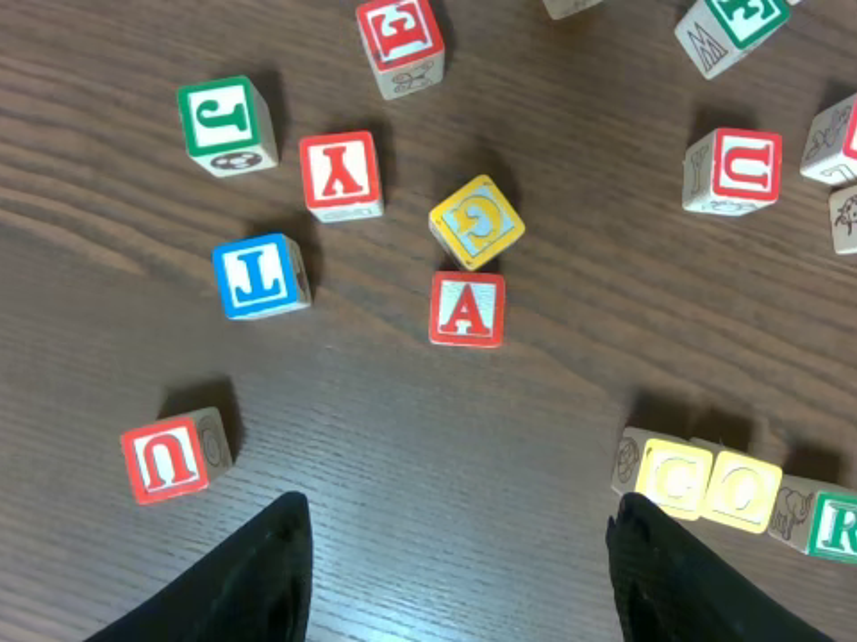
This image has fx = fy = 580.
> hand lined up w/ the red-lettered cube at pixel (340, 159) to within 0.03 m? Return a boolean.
false
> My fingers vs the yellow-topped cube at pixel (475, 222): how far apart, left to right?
right: 0.008 m
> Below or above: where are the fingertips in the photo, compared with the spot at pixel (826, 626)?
above
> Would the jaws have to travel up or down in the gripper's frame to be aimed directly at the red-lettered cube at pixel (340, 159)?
up
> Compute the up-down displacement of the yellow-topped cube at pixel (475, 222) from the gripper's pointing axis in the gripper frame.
up: 0.003 m
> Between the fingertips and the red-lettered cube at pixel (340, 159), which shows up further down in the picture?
the fingertips
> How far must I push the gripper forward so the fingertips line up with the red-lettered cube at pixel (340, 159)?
0.173 m
